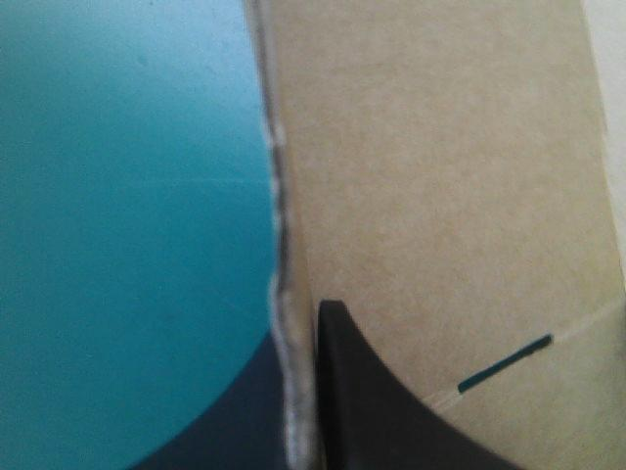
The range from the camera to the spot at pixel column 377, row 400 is 8 centimeters.
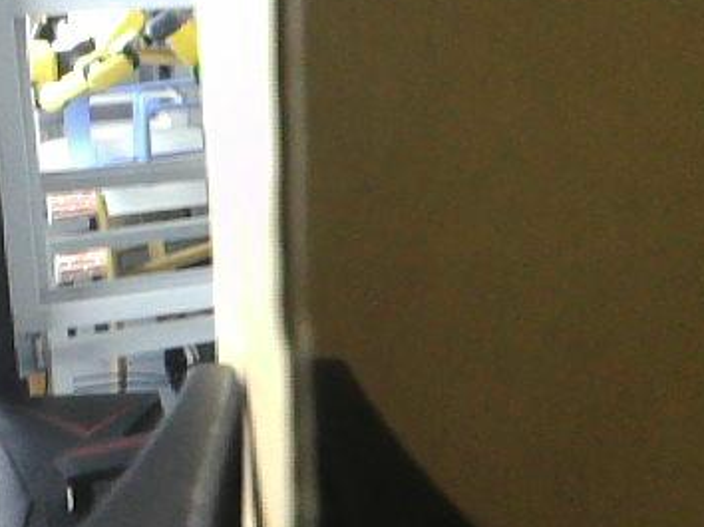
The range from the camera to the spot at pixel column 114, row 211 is 363 centimeters.
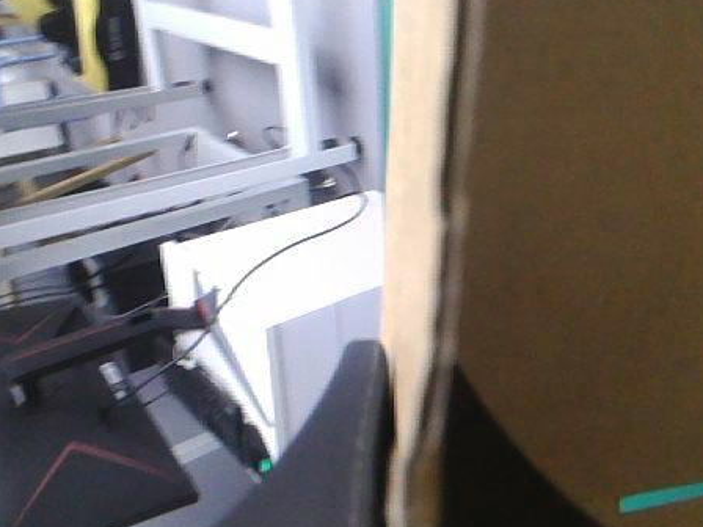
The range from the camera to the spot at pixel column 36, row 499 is 127 centimeters.
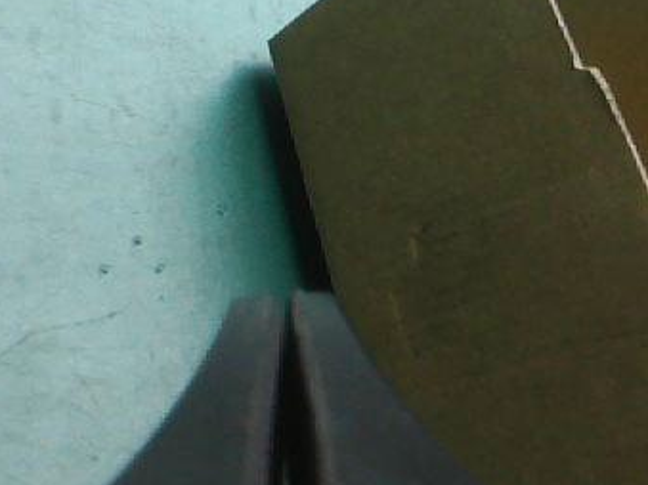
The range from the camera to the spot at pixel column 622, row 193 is 21 centimeters.
